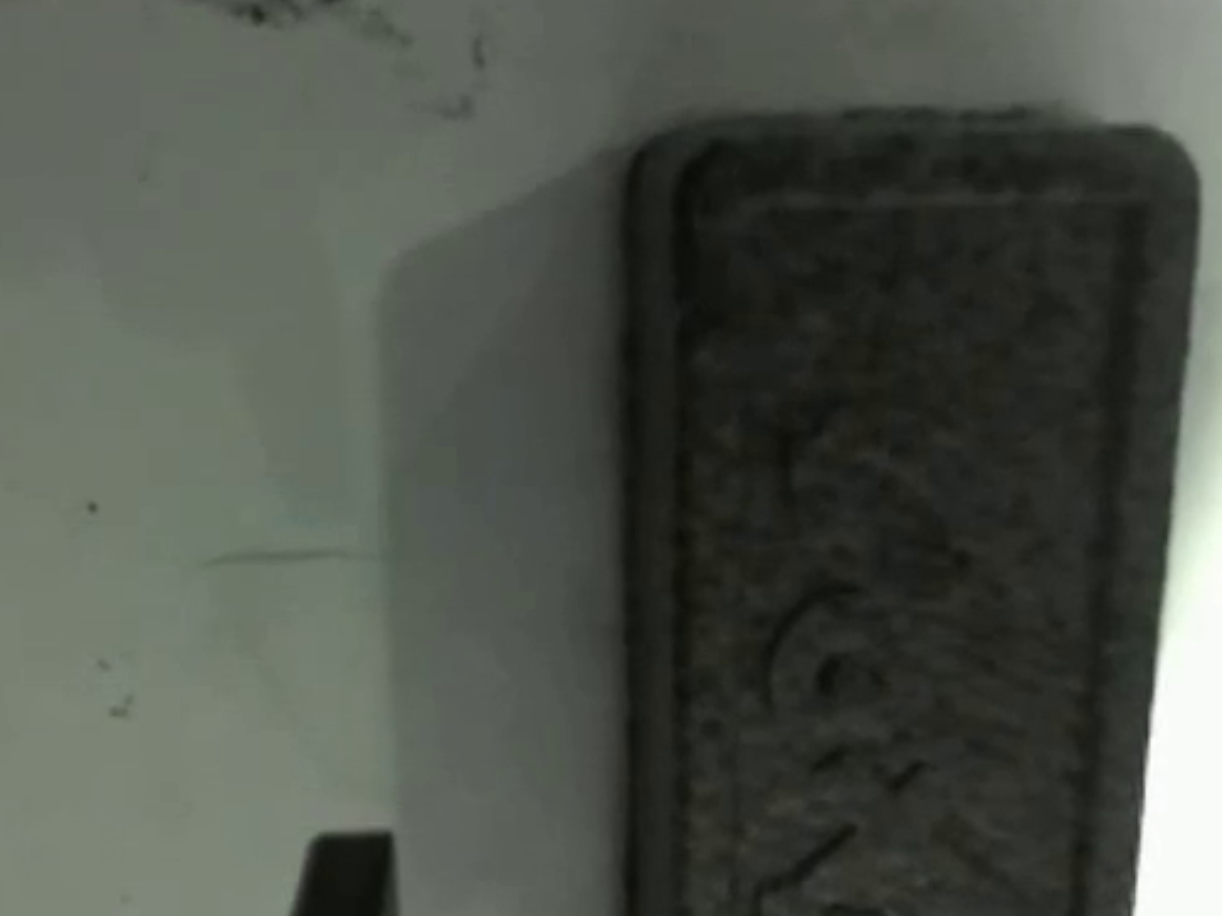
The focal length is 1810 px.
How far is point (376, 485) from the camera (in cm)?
19.9
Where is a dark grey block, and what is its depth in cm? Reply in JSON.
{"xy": [909, 275], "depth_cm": 17.9}
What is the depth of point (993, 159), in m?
0.178
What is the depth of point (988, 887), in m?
0.195
